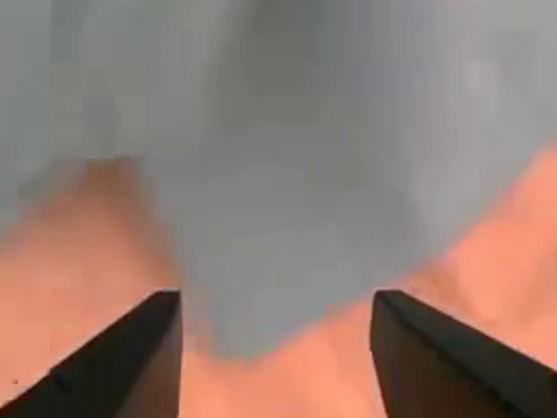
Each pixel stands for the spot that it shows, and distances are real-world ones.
range the spot at (192, 336) to the spot at (161, 129):
0.058m
the spot at (192, 336) range from camera:
0.180m
the spot at (75, 220) depth (from camera):
0.166m
distance from camera to the spot at (503, 143):
0.199m
estimated 3D distance, the spot at (200, 45) to the spot at (75, 220):
0.056m
